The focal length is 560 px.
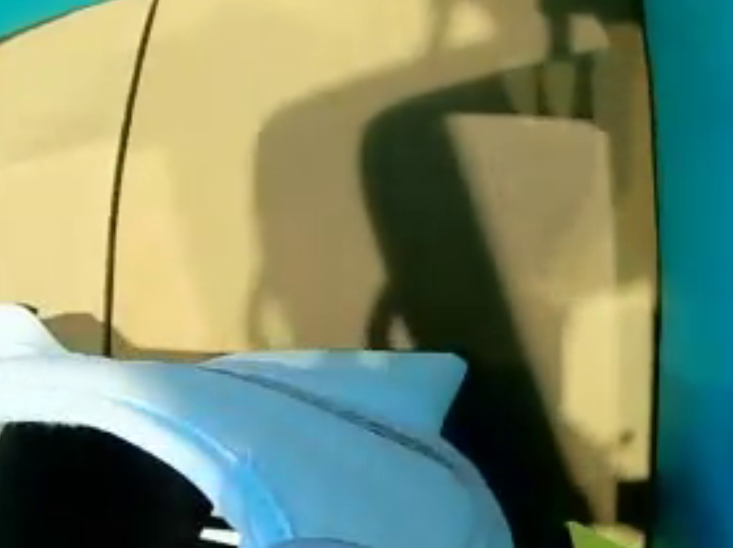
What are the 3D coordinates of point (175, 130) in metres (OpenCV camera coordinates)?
(-0.082, -0.059, 0.218)

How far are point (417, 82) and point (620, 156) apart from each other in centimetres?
7.8

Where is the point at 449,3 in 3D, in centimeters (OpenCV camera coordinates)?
(2.7, -10.6, 19.9)

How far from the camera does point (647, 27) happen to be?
0.179 metres

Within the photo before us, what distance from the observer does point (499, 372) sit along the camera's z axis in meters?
0.180

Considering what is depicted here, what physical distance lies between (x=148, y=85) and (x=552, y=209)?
17.8 cm

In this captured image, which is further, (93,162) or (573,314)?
(93,162)

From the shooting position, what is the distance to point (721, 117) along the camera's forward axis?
0.119m

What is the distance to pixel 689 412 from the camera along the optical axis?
0.138 metres

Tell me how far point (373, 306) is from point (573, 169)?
8.4cm

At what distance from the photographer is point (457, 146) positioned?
0.628ft

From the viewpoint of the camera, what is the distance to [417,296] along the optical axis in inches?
7.42

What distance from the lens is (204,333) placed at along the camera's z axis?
20.5 centimetres

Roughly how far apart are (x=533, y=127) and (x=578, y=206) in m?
0.033

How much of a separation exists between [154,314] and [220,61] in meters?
0.104

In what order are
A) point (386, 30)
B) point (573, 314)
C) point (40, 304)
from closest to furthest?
1. point (573, 314)
2. point (386, 30)
3. point (40, 304)

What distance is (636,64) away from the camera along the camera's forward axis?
0.181 meters

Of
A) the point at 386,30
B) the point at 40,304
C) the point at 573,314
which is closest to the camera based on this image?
the point at 573,314

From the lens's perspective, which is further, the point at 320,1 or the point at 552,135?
the point at 320,1

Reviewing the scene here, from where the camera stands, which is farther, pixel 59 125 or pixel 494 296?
pixel 59 125

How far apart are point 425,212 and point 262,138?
0.071 meters

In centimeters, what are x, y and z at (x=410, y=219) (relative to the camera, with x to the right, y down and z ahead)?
(1.5, -1.9, 19.2)

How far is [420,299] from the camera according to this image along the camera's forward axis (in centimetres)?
18.8
